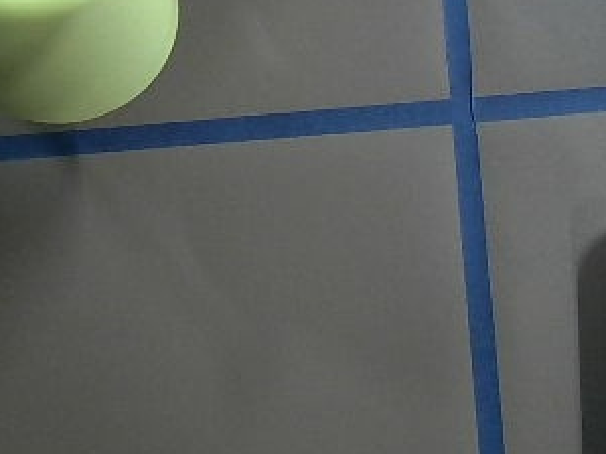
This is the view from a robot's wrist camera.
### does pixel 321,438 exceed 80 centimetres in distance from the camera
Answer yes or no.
no

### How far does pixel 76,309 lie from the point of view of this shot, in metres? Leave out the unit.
0.382

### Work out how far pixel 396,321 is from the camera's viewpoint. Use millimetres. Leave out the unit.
369

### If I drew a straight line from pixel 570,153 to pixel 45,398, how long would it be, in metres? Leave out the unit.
0.227

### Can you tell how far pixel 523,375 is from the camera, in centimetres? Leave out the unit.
36.3

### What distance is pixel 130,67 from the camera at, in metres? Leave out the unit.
0.281

